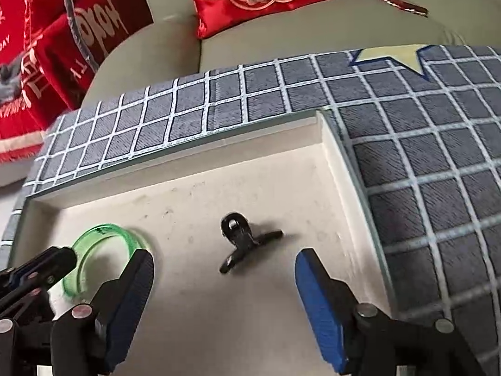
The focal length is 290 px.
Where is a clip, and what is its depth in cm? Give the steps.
Position in the image: (245, 238)
Edge pixels: (226, 214), (251, 252)
Size in pixels = √((251 - 226)² + (252 - 214)²) = 45 px
Actual size ≈ 2.7 cm
Distance from the camera = focal length × actual size / size in pixels = 290 × 2.7 / 45 = 17.4 cm
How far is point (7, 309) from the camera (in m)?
0.115
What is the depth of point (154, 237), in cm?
20.6
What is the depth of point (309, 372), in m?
0.126
